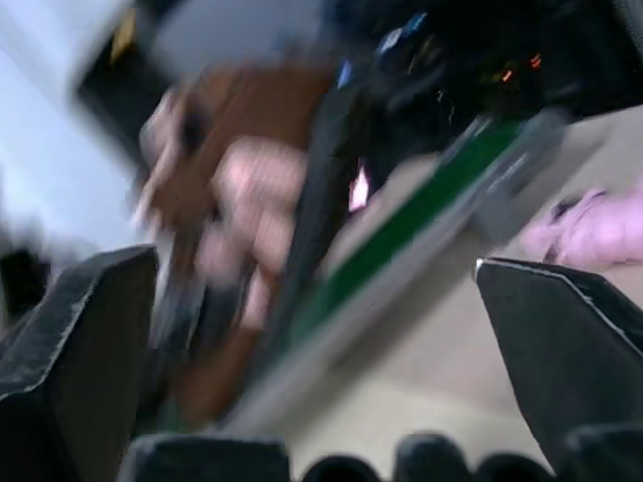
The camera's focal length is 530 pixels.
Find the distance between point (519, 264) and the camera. 0.095m.
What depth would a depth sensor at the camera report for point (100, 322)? 0.070m.
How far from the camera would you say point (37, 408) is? 0.059m.
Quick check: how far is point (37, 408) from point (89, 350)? 0.010m.
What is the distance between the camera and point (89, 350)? 0.067m.
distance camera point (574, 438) 0.056m.
